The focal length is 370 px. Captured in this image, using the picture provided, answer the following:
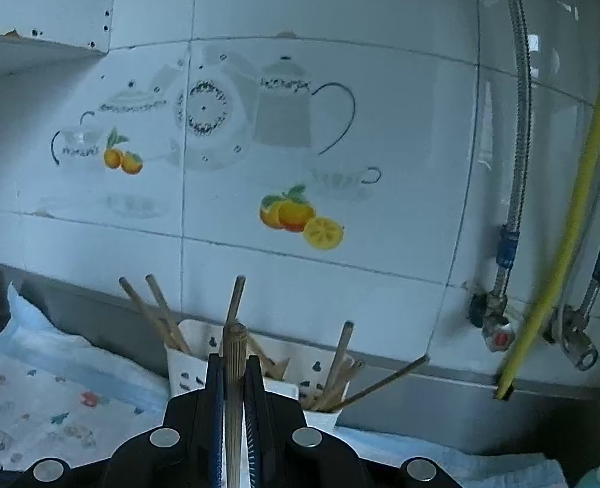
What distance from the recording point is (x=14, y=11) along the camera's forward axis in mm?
237

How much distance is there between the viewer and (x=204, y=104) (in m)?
0.408

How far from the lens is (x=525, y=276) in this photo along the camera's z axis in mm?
389

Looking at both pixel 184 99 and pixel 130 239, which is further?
pixel 130 239

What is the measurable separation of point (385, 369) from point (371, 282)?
0.109 meters

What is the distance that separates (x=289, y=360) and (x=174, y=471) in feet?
1.129

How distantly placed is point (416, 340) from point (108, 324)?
0.438m

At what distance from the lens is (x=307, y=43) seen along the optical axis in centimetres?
37.0

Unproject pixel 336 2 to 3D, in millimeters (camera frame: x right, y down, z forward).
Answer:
(54, -266, 351)

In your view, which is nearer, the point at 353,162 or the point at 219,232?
the point at 353,162

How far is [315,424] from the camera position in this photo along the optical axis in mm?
355

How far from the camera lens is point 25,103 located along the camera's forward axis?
17.47 inches

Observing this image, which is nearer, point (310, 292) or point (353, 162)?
point (353, 162)

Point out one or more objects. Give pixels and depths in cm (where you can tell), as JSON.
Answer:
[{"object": "chopstick", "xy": [234, 405], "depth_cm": 11.3}, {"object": "yellow pipe", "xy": [593, 162]}]

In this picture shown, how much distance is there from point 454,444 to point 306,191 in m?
0.394

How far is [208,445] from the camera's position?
0.238 ft

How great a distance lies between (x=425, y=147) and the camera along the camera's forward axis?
38.0 cm

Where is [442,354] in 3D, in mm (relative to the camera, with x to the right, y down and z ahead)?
(186, 135, 437)
